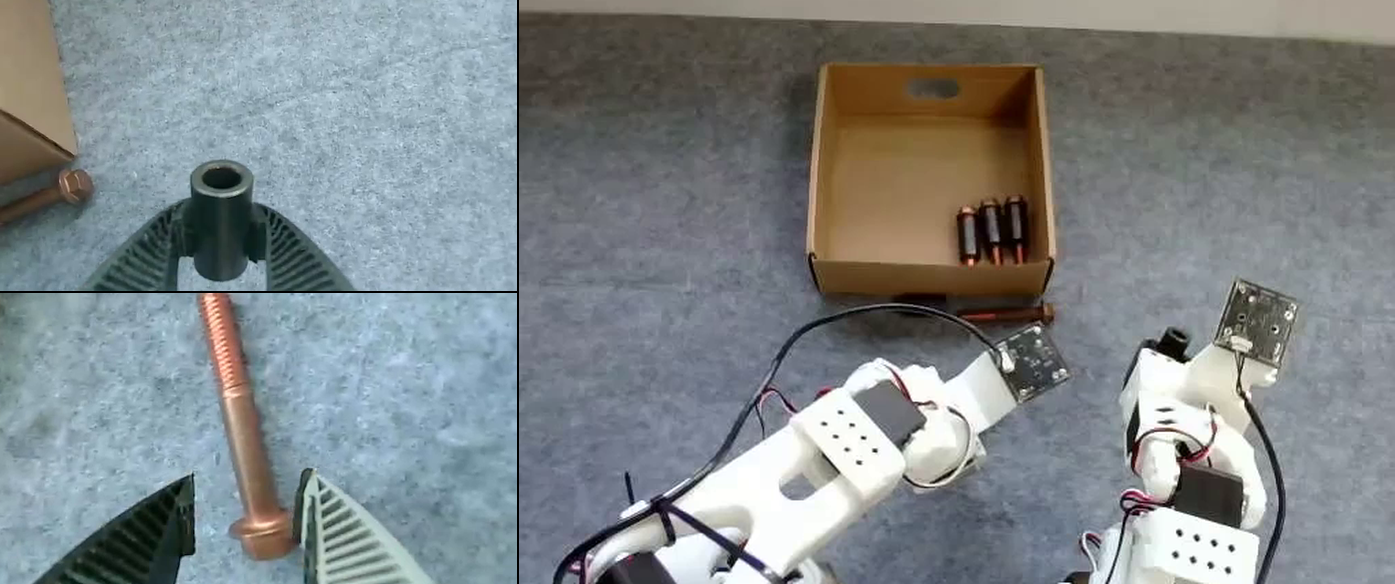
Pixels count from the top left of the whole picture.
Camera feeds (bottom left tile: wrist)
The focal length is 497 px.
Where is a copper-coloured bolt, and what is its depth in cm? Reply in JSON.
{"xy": [239, 426], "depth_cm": 13.6}
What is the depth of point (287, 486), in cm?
14.6
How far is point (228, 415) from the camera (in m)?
0.136
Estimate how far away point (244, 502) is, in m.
0.141
